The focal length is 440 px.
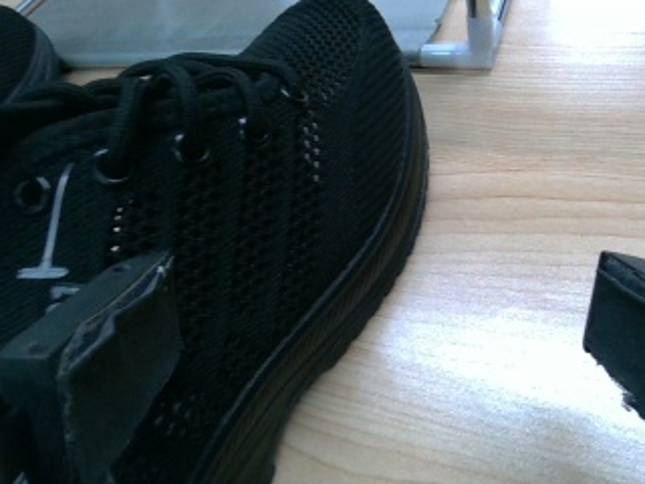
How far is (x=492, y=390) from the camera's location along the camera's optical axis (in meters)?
0.136

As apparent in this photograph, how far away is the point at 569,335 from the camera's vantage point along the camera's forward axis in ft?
0.450

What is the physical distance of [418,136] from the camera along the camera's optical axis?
6.75 inches

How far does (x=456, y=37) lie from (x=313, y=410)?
20.1 cm

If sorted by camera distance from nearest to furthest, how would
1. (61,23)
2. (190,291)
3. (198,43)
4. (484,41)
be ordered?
(190,291) < (484,41) < (198,43) < (61,23)

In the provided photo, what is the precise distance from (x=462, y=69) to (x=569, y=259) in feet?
0.384

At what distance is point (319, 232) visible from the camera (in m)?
0.141

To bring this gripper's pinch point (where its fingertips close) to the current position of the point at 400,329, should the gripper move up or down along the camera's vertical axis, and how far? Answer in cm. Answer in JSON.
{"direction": "down", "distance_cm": 2.5}

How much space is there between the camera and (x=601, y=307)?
0.274ft

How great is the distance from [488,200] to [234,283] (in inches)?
4.18

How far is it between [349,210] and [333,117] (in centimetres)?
3.4

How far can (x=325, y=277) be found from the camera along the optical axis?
0.460ft

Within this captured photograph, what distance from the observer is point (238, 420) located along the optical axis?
4.85 inches

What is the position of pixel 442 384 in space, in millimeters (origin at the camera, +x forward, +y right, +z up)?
(142, 39, -47)

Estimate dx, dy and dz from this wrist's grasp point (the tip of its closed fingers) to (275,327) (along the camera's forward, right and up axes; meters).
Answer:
(0.019, -0.028, -0.019)

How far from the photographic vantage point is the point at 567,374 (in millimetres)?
132

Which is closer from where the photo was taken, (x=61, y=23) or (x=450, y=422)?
(x=450, y=422)

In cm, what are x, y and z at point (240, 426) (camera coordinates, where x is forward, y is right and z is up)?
(12.4, -2.3, -5.2)

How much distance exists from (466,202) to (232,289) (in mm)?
102

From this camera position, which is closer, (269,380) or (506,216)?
(269,380)

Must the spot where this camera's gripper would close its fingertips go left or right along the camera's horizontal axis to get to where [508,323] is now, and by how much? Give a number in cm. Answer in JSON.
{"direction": "right", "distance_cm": 4.9}

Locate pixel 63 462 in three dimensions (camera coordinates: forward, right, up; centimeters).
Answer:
(5.8, -3.3, -2.8)

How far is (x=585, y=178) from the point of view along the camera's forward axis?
0.540 ft

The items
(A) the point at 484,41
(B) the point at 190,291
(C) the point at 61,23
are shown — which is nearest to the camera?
(B) the point at 190,291

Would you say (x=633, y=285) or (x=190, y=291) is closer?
(x=633, y=285)

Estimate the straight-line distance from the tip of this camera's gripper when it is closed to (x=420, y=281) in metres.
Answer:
0.057

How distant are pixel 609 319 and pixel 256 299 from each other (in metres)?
0.089
